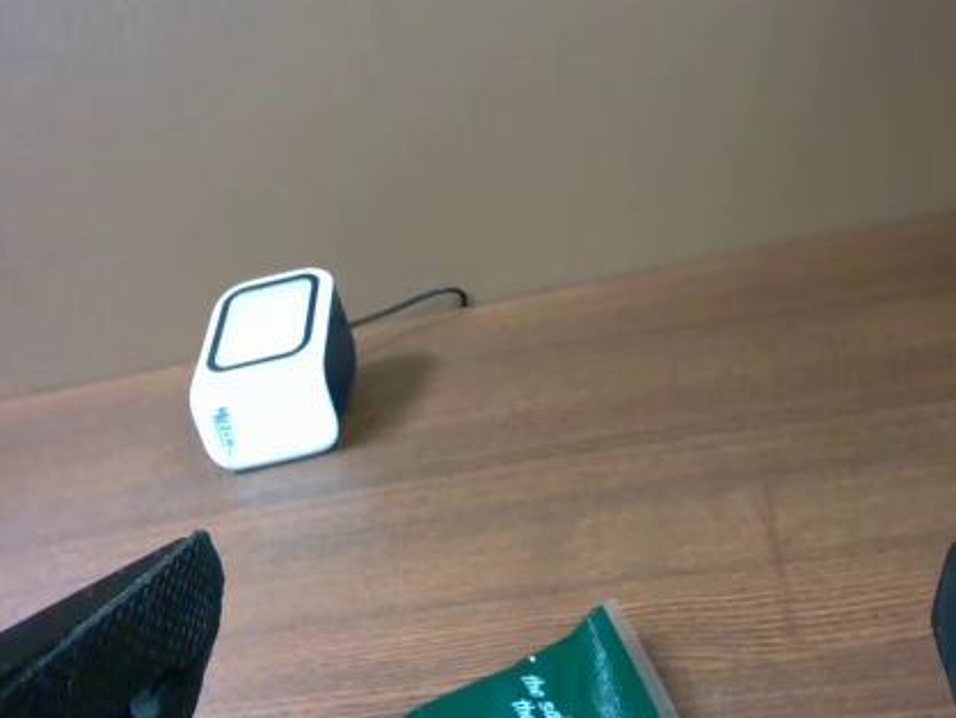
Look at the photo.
**Question:** Side of the white barcode scanner located at column 277, row 355 with respect to the end effector: left or right?
**Answer:** left

**Question:** Robot self-check: advance 8 in in gripper direction; still short of the white barcode scanner located at column 277, row 355? Yes or no?
**Answer:** yes

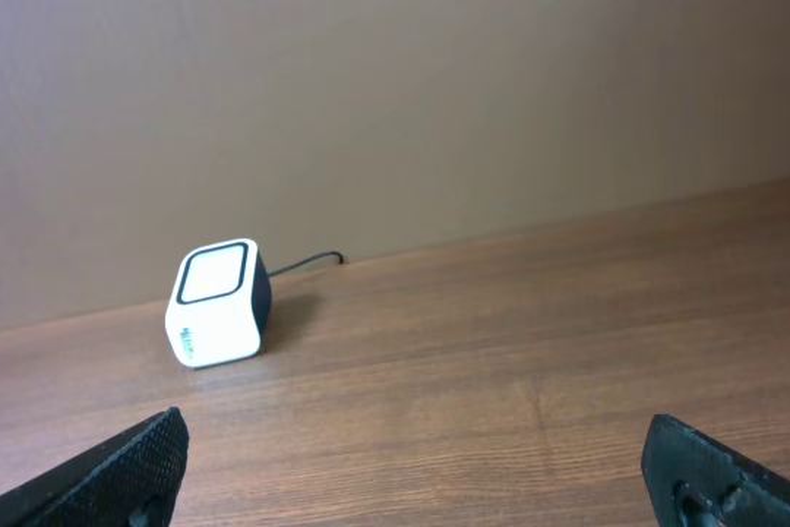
**Question:** Side of the white barcode scanner located at column 223, row 299 with respect to the end effector: left or right?
**Answer:** left

**Question:** Robot self-check: advance 7.2 in in gripper direction; still short of the white barcode scanner located at column 223, row 299? Yes or no?
**Answer:** yes

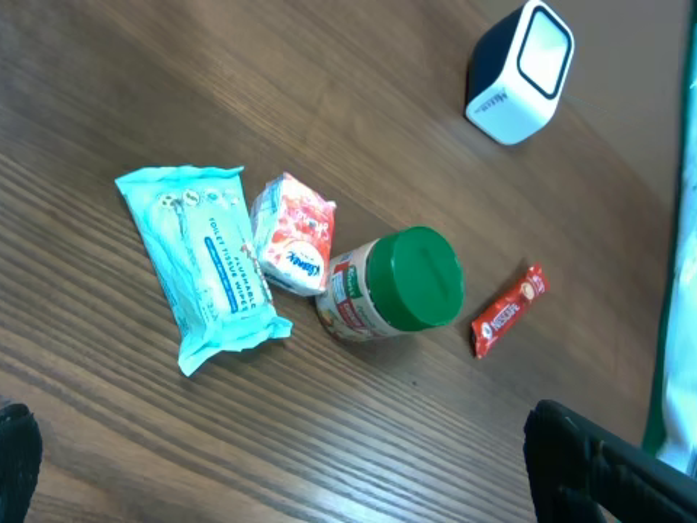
**Question:** Side of the teal wipes pack located at column 185, row 201 with respect to the end effector: left or right?
**Answer:** left

**Question:** Robot self-check: advance 4 in in gripper direction; still short of the teal wipes pack located at column 185, row 201? Yes or no?
**Answer:** yes

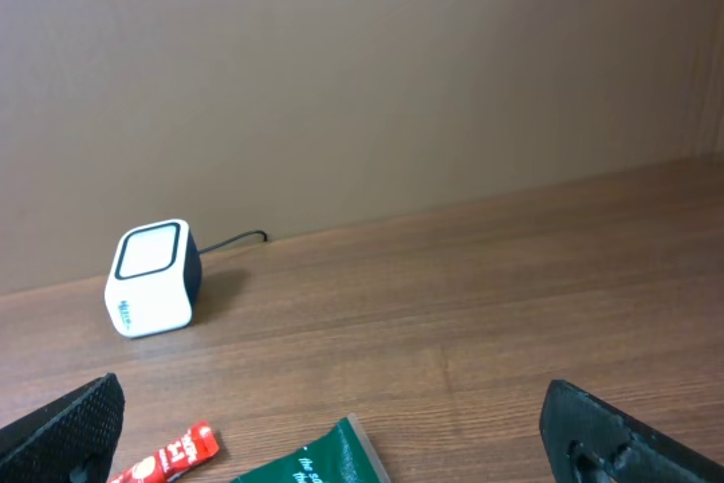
**Question:** Side of the small red-and-white packet located at column 192, row 448 with respect to the end effector: left or right?
**Answer:** left

**Question:** Robot self-check: advance 10 in in gripper direction; still short of the small red-and-white packet located at column 192, row 448? Yes or no?
**Answer:** no

